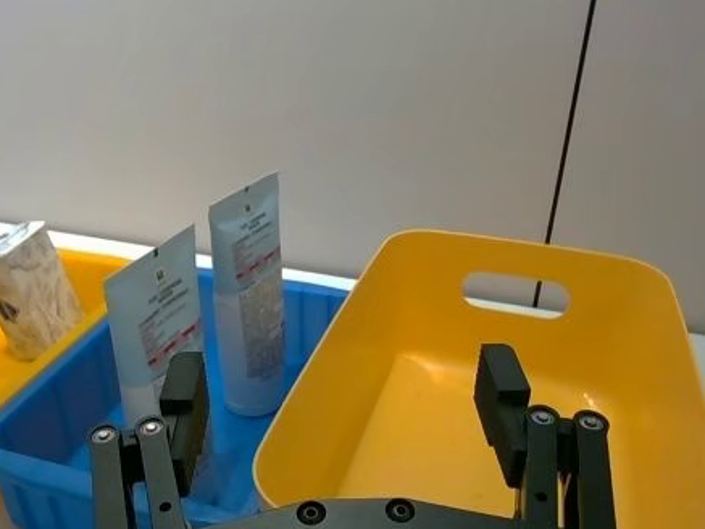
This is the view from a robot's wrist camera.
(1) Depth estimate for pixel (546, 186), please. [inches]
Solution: 22.5 in.
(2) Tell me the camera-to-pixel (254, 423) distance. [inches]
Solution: 17.2 in.
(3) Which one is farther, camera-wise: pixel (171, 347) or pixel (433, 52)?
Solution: Pixel (433, 52).
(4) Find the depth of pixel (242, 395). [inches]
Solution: 17.0 in.
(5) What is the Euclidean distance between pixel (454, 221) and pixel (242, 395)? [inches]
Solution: 11.0 in.
